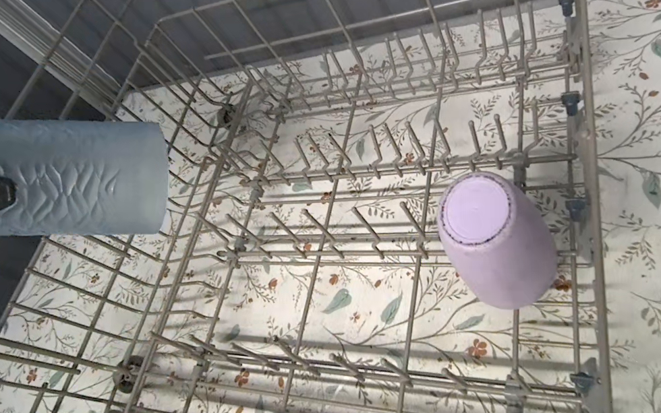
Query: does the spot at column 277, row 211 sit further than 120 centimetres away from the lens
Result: no
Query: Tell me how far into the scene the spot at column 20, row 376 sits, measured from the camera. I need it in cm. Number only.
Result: 66.8
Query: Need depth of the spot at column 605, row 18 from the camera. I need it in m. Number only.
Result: 0.465
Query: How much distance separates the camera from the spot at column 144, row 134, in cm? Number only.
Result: 34.9
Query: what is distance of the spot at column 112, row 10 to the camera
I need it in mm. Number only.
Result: 778
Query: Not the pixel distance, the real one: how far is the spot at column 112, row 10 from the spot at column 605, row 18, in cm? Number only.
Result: 73.5
